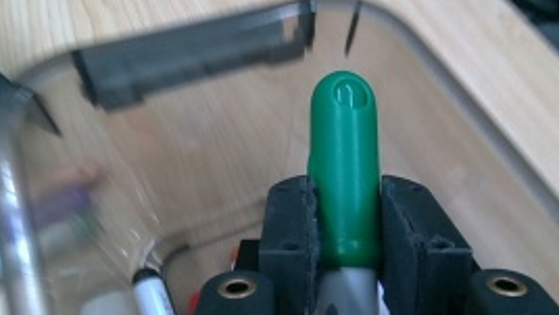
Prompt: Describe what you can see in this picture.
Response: A dark gripper holds a marker with a green cap above a clear plastic container on a light wooden surface, with a few other items blurred inside the container.

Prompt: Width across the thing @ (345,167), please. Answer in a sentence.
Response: For the thing @ (345,167), the width is 0.018 meters.

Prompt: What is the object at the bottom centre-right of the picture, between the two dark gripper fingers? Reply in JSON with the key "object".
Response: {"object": "green-capped marker"}

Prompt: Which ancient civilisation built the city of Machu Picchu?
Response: Machu Picchu was built by the Inca civilisation.

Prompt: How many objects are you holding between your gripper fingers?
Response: You are holding one object.

